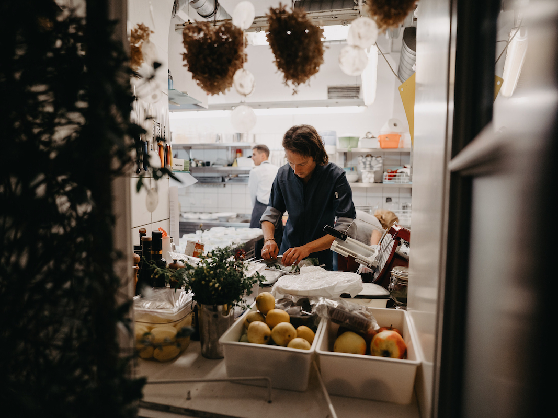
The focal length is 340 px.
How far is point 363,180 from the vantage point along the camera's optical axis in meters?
5.21

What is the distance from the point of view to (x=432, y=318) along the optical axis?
775 millimetres

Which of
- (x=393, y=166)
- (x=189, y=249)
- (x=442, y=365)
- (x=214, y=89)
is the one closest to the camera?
(x=442, y=365)

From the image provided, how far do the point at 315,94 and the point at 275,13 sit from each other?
511 cm

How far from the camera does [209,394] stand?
0.93 m

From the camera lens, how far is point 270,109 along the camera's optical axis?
5.38 meters

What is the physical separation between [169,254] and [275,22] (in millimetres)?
1270

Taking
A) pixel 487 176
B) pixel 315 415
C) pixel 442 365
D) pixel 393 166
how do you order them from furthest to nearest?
1. pixel 393 166
2. pixel 315 415
3. pixel 442 365
4. pixel 487 176

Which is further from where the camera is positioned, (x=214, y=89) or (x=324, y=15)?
(x=324, y=15)

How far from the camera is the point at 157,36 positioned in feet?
8.45

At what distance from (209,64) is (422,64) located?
2.23ft

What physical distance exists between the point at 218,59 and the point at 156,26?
6.40 ft

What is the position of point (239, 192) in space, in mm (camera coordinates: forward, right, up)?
(6114, -700, 304)

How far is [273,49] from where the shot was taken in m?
0.95

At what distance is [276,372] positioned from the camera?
3.13 ft

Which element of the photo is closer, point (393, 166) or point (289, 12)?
point (289, 12)

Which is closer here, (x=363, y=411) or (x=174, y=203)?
(x=363, y=411)

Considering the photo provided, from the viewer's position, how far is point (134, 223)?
244 centimetres

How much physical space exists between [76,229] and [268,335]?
2.20ft

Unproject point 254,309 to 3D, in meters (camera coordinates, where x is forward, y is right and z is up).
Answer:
(1.23, -0.09, -0.36)

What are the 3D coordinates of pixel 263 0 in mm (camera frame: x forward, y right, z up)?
(4362, -199, 2666)

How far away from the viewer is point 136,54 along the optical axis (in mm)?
905

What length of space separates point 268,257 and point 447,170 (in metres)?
1.56
